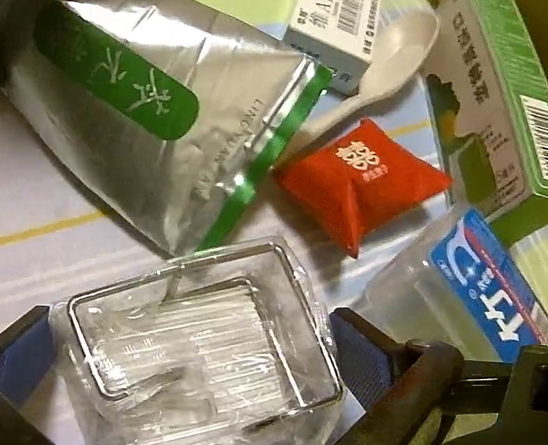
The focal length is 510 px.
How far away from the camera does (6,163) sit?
0.176 metres

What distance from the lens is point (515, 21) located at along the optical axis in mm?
202

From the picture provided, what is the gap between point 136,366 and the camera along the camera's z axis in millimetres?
119

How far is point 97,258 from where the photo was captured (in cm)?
17.3

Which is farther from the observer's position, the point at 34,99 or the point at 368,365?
the point at 34,99

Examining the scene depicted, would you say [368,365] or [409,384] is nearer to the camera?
[409,384]

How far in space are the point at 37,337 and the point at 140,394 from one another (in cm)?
2.8

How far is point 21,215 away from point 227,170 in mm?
77

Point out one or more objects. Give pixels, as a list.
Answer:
- clear plastic tray (202, 350)

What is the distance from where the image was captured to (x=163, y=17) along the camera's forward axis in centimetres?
15.8

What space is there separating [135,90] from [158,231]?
0.047 metres

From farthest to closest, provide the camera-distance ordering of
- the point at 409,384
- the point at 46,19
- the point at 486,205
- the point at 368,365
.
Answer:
the point at 486,205, the point at 46,19, the point at 368,365, the point at 409,384

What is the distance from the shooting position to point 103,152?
0.166 metres

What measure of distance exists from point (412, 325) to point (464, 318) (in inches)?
0.76

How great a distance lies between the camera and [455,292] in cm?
15.5

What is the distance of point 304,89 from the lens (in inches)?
6.37

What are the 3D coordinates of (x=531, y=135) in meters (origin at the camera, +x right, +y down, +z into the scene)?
(0.098, -0.031, 0.177)

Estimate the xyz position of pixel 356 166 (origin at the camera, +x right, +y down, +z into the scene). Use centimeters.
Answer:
(3.0, -2.0, 18.6)
